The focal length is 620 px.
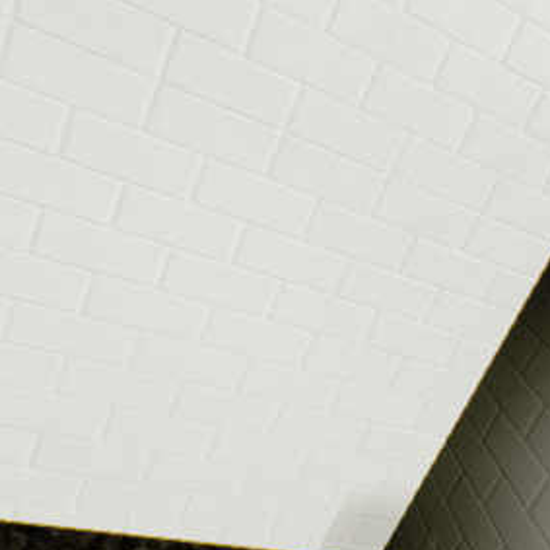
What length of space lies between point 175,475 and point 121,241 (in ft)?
3.32

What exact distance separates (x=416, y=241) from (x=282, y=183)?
556mm

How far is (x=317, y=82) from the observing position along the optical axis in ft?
6.60

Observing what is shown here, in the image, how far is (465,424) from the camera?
8.57 ft

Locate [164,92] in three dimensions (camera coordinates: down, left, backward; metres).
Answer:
(-0.55, 0.32, -1.98)

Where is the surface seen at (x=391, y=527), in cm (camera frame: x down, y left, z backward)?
(121, -57, -290)

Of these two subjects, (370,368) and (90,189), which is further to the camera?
(370,368)

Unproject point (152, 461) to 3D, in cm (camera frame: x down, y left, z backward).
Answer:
(73, 45, -255)

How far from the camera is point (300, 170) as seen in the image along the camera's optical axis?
2125 mm

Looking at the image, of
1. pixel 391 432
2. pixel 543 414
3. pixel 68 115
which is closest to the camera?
pixel 68 115

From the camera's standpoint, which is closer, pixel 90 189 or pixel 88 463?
pixel 90 189

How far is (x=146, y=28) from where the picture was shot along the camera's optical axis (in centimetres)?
190

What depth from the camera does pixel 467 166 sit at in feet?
7.17

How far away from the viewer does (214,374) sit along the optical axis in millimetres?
2421

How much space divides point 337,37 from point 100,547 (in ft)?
6.89

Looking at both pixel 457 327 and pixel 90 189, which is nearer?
pixel 90 189

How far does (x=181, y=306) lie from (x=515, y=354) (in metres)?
1.33

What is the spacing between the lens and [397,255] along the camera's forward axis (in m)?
2.30

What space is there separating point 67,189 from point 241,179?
0.53m

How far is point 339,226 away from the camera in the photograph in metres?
2.23

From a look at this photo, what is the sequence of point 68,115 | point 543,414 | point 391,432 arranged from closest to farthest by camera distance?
point 68,115 < point 543,414 < point 391,432

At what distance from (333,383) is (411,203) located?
803 millimetres

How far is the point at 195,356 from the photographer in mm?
2380
